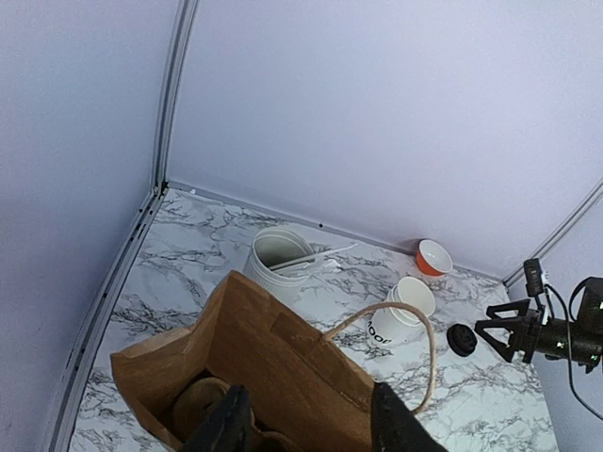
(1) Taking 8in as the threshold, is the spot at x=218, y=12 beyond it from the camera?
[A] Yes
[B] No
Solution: A
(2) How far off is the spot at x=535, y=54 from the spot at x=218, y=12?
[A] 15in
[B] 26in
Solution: B
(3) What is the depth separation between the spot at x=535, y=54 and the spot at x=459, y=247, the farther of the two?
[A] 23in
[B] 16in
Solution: B
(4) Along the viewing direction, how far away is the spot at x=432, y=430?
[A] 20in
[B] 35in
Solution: A
